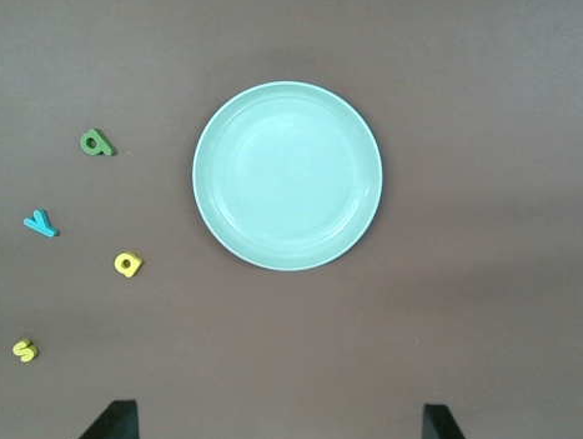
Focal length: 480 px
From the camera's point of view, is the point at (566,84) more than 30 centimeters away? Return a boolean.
True
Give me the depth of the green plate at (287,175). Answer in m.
0.528 meters
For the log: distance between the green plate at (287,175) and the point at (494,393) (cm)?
36.9 centimeters
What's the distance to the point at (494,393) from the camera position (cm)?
57.6 centimeters
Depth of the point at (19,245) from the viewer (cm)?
55.9 centimeters
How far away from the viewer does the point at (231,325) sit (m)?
0.570 meters
